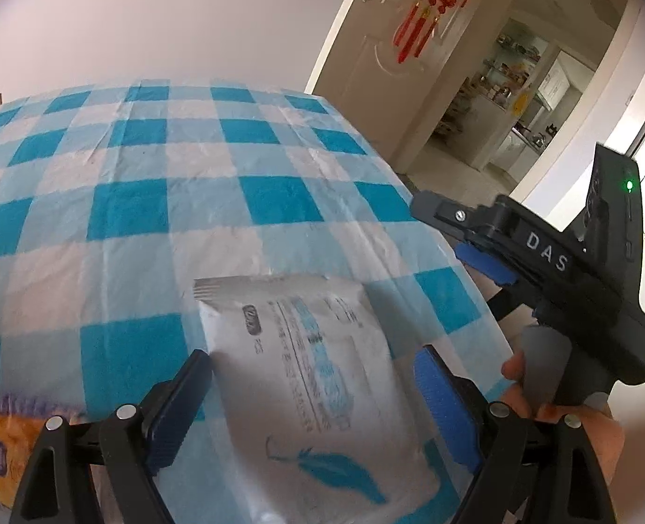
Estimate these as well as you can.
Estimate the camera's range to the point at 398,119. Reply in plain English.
Roughly 140.7 cm from the viewpoint.
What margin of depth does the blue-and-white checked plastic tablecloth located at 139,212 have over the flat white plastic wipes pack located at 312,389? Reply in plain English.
Something like 4.9 cm.
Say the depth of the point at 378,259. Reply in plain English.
Looks like 21.9 cm.
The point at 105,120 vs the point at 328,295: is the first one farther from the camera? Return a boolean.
True
